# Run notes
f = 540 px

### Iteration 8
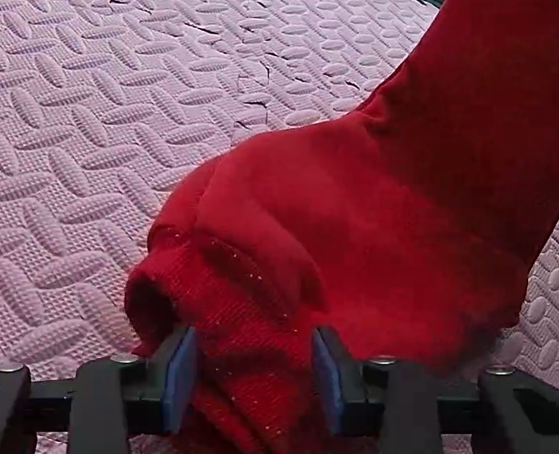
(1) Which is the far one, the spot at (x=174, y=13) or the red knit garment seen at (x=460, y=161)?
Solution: the spot at (x=174, y=13)
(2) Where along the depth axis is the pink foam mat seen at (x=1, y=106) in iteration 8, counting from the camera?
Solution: 10.5 inches
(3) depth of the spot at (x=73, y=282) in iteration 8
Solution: 8.9 inches

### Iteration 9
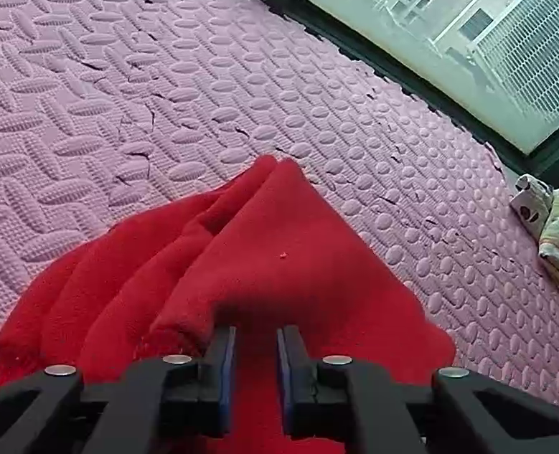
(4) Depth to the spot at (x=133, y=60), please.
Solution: 15.0 inches
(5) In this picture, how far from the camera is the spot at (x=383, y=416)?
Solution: 3.2 inches
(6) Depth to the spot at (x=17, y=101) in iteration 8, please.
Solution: 10.7 inches

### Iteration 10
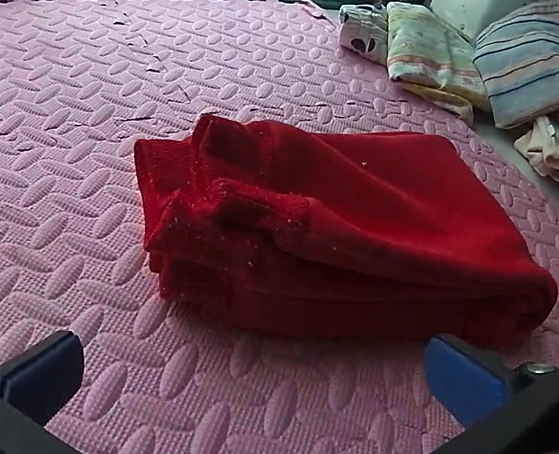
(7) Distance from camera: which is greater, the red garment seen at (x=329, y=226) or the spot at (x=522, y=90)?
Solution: the spot at (x=522, y=90)
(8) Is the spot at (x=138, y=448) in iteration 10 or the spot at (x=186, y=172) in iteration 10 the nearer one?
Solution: the spot at (x=138, y=448) in iteration 10
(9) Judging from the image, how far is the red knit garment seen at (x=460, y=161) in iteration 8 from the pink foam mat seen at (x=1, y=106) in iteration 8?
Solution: 9.8 inches
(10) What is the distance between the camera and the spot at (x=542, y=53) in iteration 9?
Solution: 30.8 inches
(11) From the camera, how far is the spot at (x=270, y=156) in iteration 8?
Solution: 9.5 inches
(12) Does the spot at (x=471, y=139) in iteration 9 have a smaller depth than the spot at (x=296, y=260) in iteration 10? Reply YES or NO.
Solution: NO
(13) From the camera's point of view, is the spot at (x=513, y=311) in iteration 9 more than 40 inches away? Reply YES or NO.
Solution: NO
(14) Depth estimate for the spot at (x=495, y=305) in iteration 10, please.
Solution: 12.0 inches
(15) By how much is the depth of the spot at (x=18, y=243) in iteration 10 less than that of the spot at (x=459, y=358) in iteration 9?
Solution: 4.9 inches
